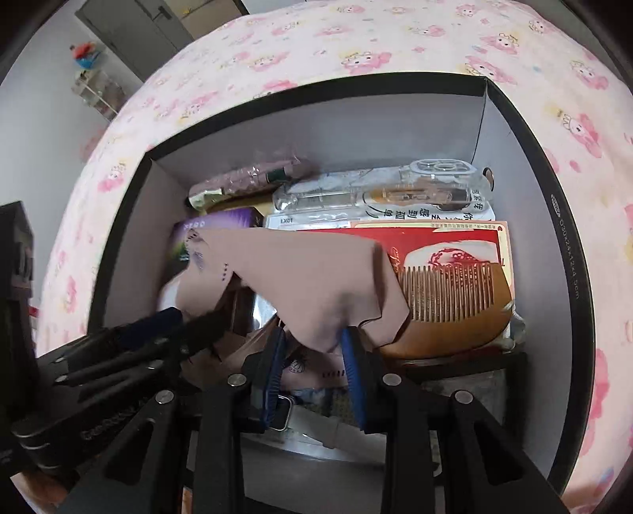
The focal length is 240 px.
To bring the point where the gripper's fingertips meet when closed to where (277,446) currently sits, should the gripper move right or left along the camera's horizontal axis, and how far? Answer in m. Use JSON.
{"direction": "left", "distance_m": 0.024}

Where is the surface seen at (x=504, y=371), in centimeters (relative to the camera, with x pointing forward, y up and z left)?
(9.9, -5.9, -11.1)

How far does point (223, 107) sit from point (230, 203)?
251 millimetres

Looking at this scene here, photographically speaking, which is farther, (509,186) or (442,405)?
(509,186)

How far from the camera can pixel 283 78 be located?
298 millimetres

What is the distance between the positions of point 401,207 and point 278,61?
1.350ft

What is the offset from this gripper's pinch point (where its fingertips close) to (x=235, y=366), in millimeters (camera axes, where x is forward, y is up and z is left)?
(9, -24, 50)

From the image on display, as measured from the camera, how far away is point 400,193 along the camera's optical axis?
151mm

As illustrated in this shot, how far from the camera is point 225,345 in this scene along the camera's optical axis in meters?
0.150

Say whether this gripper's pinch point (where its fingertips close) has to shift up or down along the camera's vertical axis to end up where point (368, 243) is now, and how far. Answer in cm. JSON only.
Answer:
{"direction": "up", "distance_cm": 5.0}

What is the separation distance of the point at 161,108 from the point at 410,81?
64.9 cm

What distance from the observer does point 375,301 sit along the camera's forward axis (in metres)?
0.116

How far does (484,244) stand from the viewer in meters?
0.120

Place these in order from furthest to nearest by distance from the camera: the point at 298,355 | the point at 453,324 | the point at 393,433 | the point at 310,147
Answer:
the point at 310,147, the point at 298,355, the point at 453,324, the point at 393,433

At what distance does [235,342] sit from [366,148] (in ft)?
0.559

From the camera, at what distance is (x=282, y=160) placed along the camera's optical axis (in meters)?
0.187

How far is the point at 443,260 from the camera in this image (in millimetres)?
126

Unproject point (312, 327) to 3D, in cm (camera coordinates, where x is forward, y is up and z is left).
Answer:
(11.6, -2.8, 0.0)

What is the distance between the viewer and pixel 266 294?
13.2cm

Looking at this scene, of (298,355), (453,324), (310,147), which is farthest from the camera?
(310,147)

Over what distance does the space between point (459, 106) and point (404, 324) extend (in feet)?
0.483

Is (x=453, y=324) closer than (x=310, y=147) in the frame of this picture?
Yes

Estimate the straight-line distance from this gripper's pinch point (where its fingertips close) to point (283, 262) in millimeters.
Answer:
44

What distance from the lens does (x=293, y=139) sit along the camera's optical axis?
0.553 ft

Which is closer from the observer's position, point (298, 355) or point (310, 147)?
point (298, 355)

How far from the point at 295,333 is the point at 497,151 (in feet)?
0.566

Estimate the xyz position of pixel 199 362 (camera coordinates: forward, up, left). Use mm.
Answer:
(150, -65, 80)
